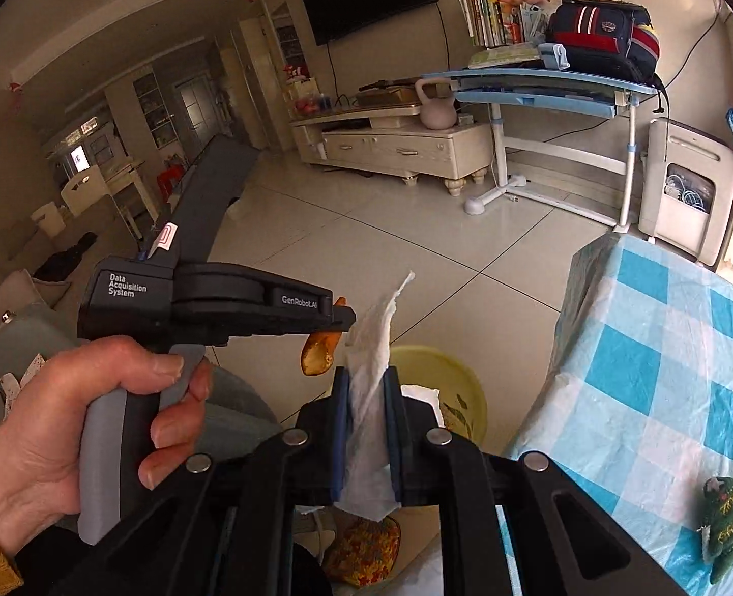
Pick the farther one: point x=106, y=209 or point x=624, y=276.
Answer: Point x=106, y=209
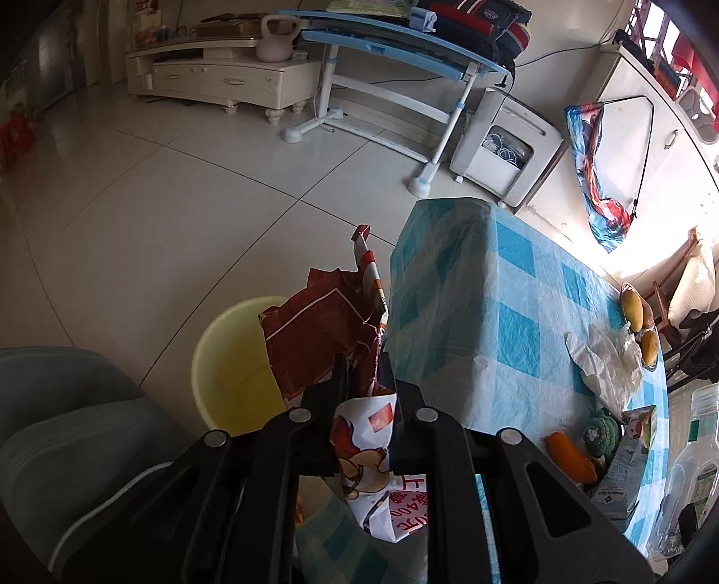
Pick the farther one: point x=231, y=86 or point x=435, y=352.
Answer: Point x=231, y=86
